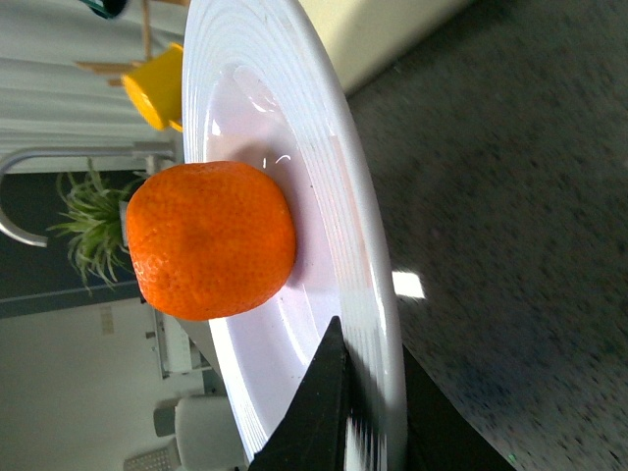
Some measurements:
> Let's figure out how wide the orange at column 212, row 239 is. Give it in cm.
about 6.0 cm
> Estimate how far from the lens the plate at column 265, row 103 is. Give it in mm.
about 146 mm
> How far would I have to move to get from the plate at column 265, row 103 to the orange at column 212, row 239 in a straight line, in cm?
about 5.5 cm
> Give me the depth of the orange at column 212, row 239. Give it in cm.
about 13.5 cm
